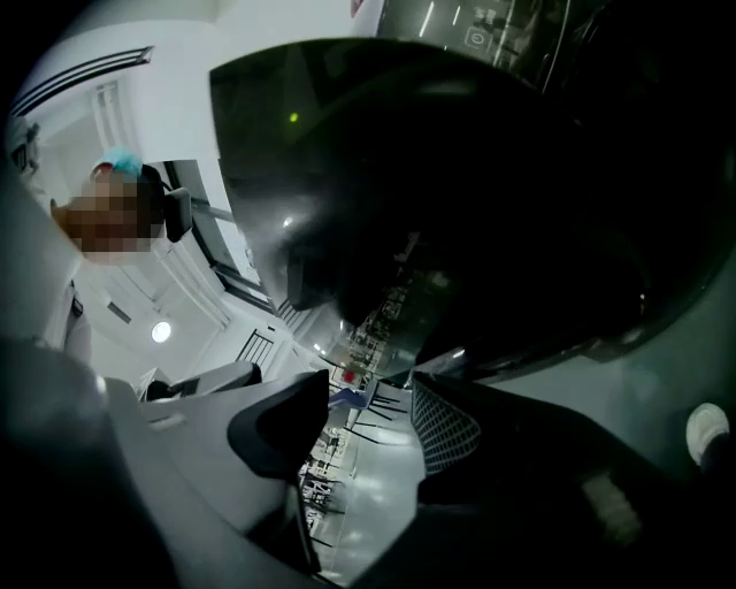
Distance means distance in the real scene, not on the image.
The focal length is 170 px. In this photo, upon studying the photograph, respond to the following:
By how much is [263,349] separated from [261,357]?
24.8cm

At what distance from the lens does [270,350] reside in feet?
14.32

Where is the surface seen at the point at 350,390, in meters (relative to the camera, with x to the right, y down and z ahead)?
(-0.204, 1.171, 1.826)

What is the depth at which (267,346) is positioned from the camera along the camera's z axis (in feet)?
14.95

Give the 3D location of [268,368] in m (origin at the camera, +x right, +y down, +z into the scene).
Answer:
(-2.698, 2.165, 4.093)

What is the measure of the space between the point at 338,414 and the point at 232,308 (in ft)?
13.70

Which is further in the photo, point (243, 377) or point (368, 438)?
point (368, 438)

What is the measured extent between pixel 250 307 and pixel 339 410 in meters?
3.60

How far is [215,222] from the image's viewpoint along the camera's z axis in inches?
87.11

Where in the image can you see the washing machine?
(460,207)

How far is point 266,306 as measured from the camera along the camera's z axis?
401.5 centimetres

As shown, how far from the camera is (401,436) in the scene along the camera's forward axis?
1.42m

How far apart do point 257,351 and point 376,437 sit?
13.604 ft

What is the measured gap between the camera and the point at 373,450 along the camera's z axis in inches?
73.67

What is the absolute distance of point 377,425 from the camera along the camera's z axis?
7.058 feet

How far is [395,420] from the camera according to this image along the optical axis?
5.644 feet
